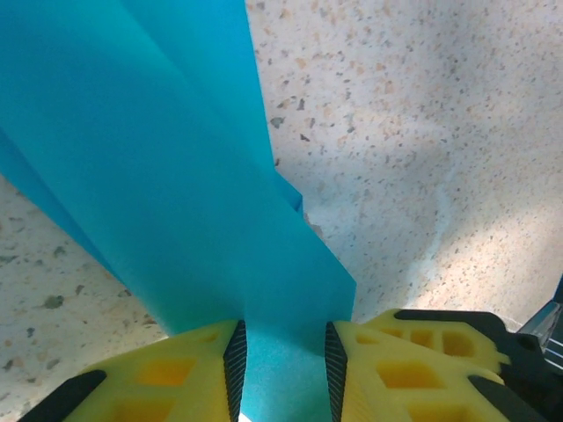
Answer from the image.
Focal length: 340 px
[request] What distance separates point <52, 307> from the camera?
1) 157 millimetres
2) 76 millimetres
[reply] 2
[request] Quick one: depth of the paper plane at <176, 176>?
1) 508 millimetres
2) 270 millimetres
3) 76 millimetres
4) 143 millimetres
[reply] 3
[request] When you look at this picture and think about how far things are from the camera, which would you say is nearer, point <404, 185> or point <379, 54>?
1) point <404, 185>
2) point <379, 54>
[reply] 2
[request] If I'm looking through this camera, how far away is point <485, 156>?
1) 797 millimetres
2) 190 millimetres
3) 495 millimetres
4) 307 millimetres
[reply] 2
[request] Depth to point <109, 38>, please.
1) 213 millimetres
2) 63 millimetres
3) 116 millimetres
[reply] 2
